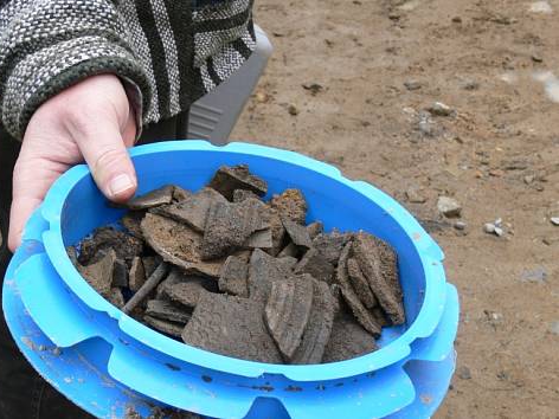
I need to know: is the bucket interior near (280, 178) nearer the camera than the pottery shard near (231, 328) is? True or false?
false
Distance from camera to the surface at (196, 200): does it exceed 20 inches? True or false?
true
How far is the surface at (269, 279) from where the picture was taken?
about 84.8 centimetres
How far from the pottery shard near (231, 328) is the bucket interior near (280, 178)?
about 18.1 centimetres
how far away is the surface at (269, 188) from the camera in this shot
about 94.8 centimetres
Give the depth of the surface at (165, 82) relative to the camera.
about 101.8 centimetres
